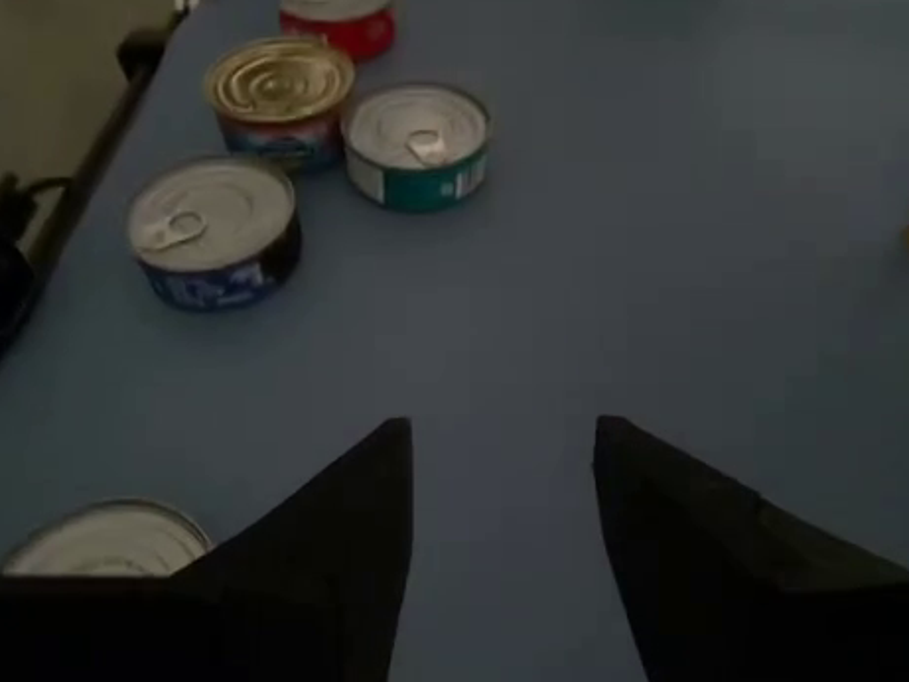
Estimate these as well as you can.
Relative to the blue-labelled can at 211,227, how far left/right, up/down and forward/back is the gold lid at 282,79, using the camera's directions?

2 centimetres to the right; 10 centimetres up; 6 centimetres forward.

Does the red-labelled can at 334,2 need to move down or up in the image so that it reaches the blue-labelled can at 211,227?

Down.

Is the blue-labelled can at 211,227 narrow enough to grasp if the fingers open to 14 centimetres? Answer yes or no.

Yes.

